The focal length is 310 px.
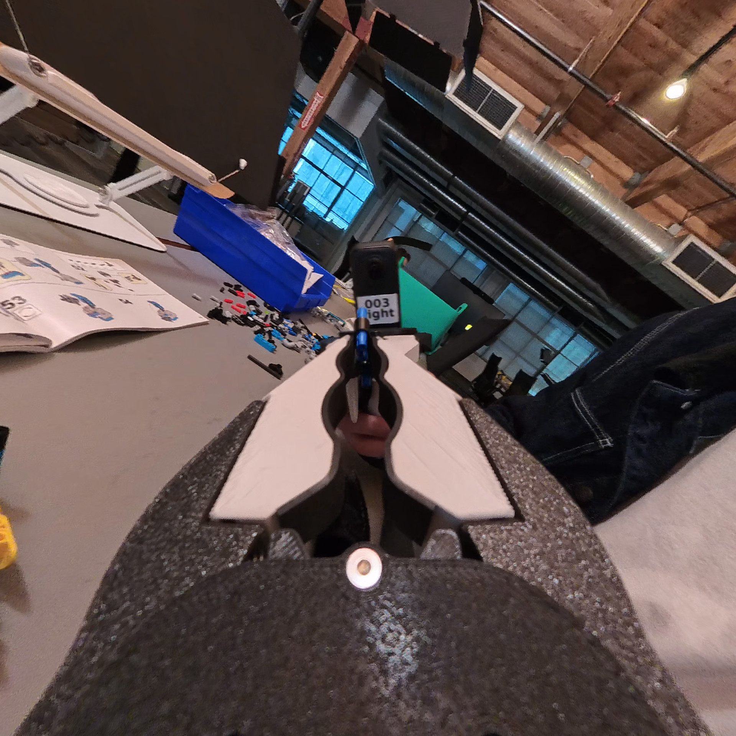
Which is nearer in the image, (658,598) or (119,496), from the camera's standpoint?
(119,496)

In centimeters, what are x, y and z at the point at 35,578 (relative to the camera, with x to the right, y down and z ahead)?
(-13.2, 8.3, 12.3)

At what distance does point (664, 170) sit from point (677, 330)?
13.557 ft

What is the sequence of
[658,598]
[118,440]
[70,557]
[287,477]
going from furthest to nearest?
[658,598] → [118,440] → [70,557] → [287,477]

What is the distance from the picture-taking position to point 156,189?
135.01 inches

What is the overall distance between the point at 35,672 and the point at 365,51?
5758mm

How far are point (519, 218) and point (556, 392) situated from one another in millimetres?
5326

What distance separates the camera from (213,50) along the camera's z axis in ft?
1.34

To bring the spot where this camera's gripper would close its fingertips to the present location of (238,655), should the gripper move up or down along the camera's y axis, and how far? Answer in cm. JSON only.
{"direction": "down", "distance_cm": 5.4}

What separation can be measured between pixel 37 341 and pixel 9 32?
279mm

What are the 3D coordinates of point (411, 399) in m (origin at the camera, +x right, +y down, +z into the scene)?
(0.013, 0.010, 0.095)

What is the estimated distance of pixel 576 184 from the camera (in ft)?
10.09

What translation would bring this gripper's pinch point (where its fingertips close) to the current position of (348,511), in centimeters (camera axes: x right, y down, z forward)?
(-1.5, 12.6, 8.7)

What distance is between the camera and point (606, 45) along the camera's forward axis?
2319 mm

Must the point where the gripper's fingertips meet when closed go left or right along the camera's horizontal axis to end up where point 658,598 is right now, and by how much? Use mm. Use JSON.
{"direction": "right", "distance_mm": 214}

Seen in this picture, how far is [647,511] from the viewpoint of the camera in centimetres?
27.2

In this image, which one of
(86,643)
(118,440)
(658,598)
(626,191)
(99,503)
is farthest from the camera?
(626,191)

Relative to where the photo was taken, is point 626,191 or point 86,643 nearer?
point 86,643

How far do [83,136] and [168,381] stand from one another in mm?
2075

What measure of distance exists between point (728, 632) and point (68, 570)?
36.5 centimetres

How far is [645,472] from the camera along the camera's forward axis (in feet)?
0.93

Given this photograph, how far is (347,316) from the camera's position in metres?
1.07

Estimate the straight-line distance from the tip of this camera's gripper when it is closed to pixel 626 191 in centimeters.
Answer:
485.0

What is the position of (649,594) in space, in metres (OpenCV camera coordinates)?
(0.212, 0.171, 0.232)

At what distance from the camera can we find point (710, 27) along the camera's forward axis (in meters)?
2.09

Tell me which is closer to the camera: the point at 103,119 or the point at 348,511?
the point at 348,511

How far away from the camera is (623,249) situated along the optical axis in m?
3.27
